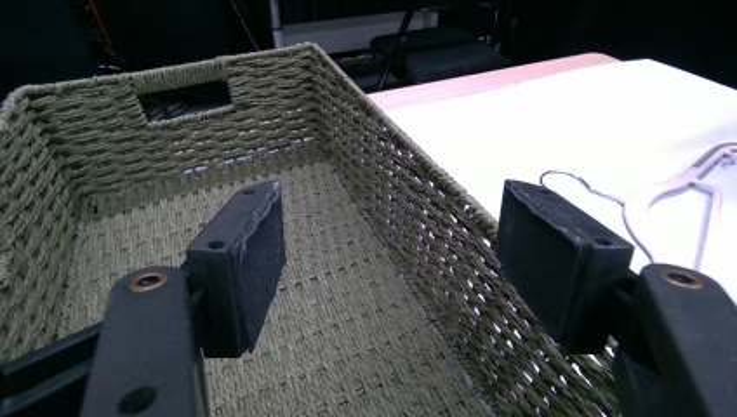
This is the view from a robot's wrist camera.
Question: depth from camera for the point at (318, 383)
Use mm. Leave out the unit.
Answer: 240

Question: Please tell me whether the point at (579, 329) or the point at (574, 115) is farther from the camera.
Answer: point at (574, 115)

Question: In the actual world, the point at (574, 115) is how far from the point at (308, 80) in mm? Leave out the unit.
Answer: 365

Question: Please report the distance between the lens and the point at (308, 80). Use mm. Leave out the unit.
Answer: 390

Question: Is the point at (369, 202) at less than 200 millimetres from the camera? Yes or no?
Answer: No

Question: Find the depth of the point at (421, 362). Use mm. Leave out the unit.
Answer: 250

